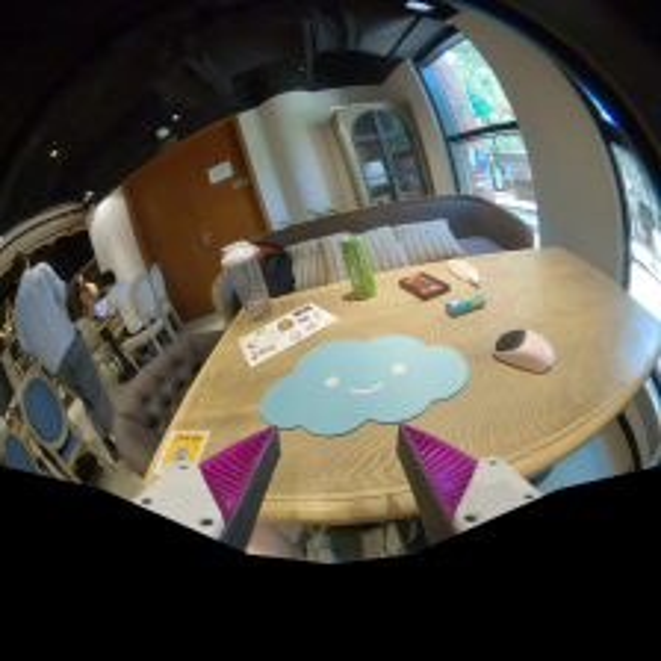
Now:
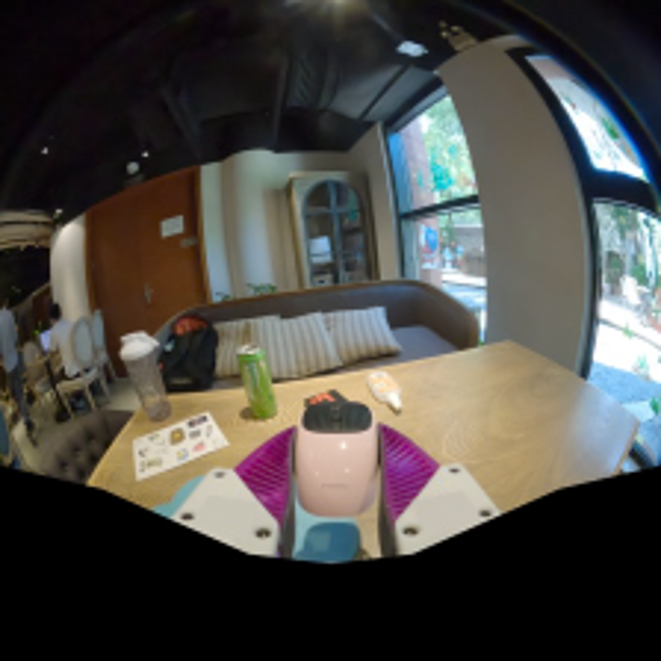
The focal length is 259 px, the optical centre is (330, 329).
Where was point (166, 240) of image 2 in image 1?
[216, 186]
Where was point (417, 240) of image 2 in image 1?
[467, 161]
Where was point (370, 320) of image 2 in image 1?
[435, 230]
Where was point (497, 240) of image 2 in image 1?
[540, 162]
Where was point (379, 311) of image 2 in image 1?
[441, 222]
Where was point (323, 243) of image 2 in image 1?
[376, 166]
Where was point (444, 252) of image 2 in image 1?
[494, 172]
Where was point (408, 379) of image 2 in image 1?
[481, 266]
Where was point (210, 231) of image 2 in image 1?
[261, 169]
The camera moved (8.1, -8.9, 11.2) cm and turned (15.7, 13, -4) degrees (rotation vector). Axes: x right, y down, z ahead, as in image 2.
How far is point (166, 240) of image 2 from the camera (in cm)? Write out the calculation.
In image 1: (216, 186)
Lens distortion: too large to triangulate
Depth ≈ 250.4 cm
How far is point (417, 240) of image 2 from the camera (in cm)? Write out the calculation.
In image 1: (467, 161)
Lens distortion: too large to triangulate
Depth ≈ 221.3 cm
